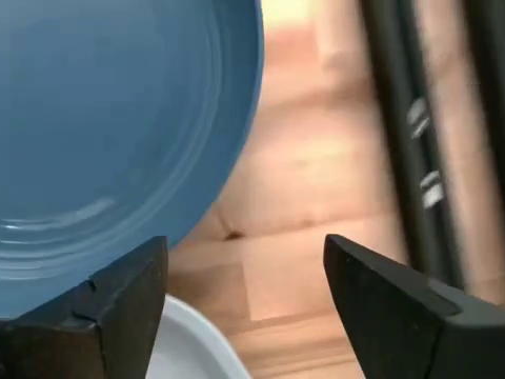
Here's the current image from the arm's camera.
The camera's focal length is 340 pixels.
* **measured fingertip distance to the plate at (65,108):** 14cm
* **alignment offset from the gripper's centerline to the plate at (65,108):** 10cm left, then 3cm up
